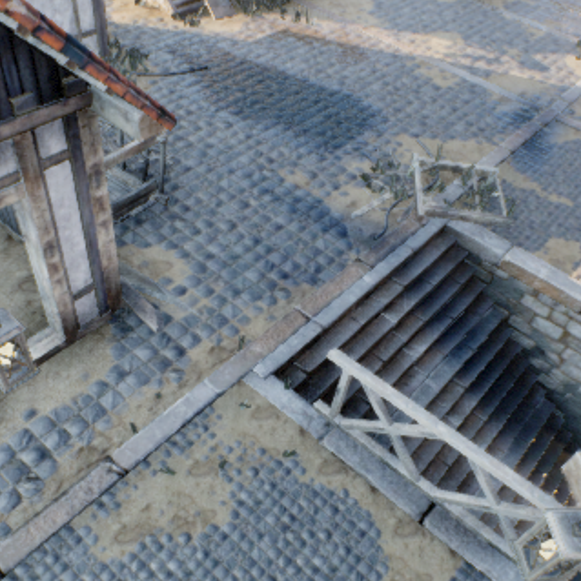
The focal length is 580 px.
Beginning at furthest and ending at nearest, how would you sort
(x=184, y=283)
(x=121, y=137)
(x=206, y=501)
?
(x=121, y=137), (x=184, y=283), (x=206, y=501)

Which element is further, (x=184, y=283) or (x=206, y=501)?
(x=184, y=283)

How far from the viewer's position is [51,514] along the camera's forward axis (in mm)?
5442

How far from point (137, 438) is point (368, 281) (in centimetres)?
399

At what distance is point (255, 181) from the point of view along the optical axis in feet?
32.3

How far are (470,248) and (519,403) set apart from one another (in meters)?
2.74

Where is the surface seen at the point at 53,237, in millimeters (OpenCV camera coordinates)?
(-2424, -511, 5910)

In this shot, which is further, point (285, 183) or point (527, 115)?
point (527, 115)

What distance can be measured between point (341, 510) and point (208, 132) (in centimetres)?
728

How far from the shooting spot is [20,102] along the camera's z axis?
4627 mm

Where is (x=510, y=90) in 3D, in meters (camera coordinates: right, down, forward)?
(4.70, -4.23, 13.32)

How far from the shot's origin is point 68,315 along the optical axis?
21.9 feet

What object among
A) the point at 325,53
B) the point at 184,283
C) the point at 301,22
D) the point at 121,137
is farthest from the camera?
the point at 301,22

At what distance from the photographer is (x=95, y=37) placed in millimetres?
11536

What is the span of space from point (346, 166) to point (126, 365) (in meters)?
5.53

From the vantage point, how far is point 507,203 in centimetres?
1035

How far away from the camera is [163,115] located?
503cm

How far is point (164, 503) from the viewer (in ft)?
18.8

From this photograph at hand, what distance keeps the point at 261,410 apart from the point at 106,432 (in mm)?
1759

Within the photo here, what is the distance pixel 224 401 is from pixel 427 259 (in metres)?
4.22

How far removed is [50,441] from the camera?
19.9 feet

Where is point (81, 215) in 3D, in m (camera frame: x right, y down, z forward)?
(-2.21, -0.75, 6.13)

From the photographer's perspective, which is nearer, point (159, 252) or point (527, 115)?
point (159, 252)
